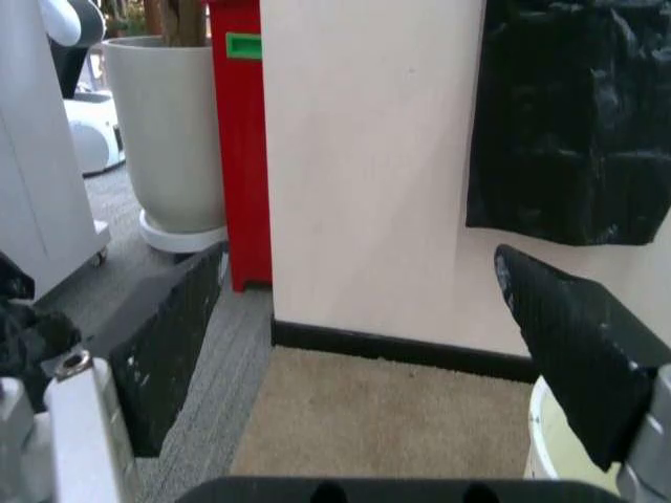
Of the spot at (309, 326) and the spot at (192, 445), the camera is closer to the spot at (192, 445).
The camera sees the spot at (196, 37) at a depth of 942 mm.
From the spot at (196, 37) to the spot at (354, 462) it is 912 mm.
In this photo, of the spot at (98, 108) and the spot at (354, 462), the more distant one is the spot at (98, 108).
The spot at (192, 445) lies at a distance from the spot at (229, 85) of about 596 mm.
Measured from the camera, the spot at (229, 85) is 793 mm away.
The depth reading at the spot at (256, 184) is 855 mm.
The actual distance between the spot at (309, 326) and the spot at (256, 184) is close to 297 mm.
